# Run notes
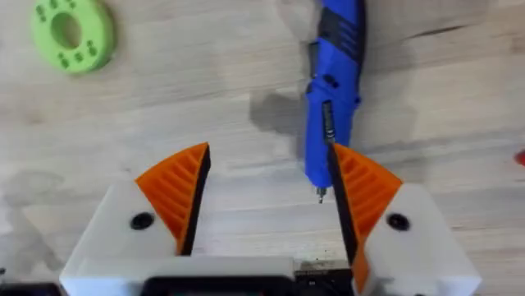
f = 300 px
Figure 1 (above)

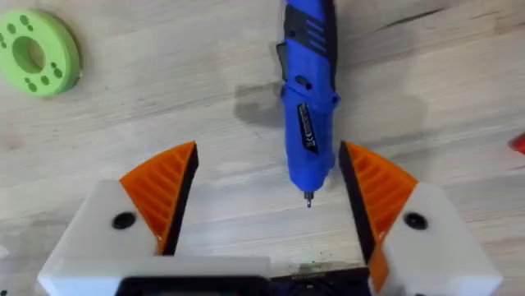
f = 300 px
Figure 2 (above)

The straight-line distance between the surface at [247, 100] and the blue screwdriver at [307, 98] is 7.7 centimeters.
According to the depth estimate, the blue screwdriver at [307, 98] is 27.4 centimeters from the camera.
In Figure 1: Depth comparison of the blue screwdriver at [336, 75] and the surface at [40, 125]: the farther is the surface at [40, 125].
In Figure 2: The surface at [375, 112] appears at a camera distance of 31.2 centimeters.
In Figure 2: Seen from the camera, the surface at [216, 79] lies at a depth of 32.1 centimeters.
